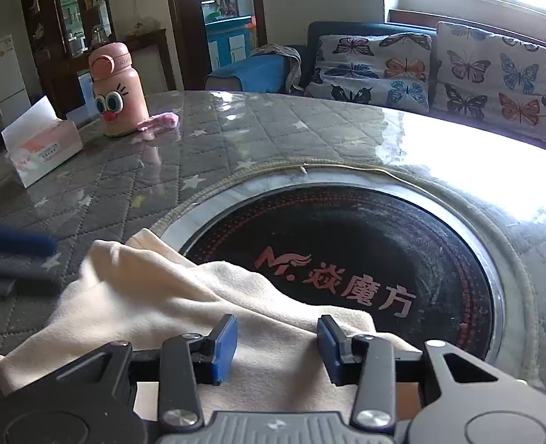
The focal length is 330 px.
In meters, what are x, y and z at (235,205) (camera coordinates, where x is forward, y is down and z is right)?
(0.294, -0.015, -0.034)

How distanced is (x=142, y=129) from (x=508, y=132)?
147.7 centimetres

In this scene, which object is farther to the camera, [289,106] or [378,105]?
[378,105]

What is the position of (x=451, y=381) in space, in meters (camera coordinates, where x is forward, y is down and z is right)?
(0.061, 0.036, 0.041)

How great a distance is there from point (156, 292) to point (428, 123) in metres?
0.413

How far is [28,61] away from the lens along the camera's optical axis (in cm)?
317.7

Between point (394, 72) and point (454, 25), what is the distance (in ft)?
1.374

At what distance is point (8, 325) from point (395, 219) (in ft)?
1.110

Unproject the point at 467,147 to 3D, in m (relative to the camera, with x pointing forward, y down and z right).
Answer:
(0.353, -0.098, 0.242)

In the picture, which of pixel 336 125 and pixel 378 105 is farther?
pixel 378 105

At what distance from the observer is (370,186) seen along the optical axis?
0.298 metres

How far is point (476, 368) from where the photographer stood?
2.66 inches

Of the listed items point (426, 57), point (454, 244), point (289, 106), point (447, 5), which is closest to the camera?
point (454, 244)

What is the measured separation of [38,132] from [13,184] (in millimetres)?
100

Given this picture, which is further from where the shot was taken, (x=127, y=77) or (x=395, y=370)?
(x=127, y=77)

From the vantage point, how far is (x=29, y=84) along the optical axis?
3288mm

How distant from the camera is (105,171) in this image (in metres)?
0.388

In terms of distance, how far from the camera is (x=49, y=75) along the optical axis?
3376 mm

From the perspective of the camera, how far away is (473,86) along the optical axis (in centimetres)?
123.7

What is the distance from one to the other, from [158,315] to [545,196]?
37.7 centimetres

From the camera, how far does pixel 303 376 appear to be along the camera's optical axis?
0.435 ft

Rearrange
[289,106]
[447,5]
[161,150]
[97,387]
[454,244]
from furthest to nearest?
[447,5] > [289,106] > [161,150] > [454,244] > [97,387]

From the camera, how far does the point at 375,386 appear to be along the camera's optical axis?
0.215ft
